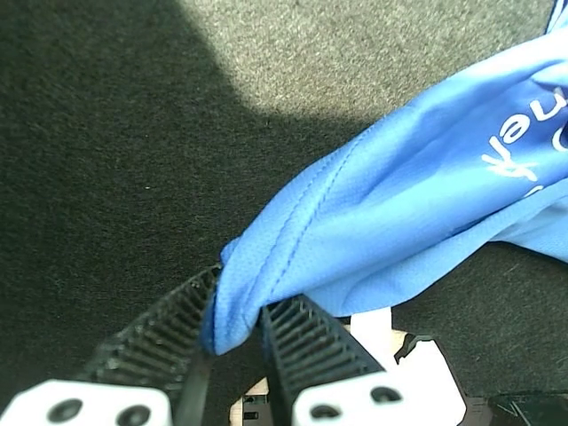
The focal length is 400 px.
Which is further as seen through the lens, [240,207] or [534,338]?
[534,338]

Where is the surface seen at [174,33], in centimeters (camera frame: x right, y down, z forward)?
(-4.0, -6.9, 16.1)

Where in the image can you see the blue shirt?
(399, 221)

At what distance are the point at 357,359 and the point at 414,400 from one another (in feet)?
0.054

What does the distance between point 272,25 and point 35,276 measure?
0.172 meters

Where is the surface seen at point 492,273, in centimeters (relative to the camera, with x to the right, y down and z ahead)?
(13.1, 4.0, 24.4)

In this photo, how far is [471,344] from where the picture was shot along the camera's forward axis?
267 millimetres

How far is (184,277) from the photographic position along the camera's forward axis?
210 mm

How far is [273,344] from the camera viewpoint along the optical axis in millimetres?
96

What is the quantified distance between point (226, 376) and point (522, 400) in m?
0.217

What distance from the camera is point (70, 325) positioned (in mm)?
224

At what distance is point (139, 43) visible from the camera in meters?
0.163

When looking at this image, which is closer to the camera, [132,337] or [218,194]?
[132,337]

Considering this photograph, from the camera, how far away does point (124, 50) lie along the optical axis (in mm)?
164

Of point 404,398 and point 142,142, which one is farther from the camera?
point 142,142

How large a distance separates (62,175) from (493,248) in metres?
0.235

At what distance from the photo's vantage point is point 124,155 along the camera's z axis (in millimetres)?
183

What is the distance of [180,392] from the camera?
80 mm
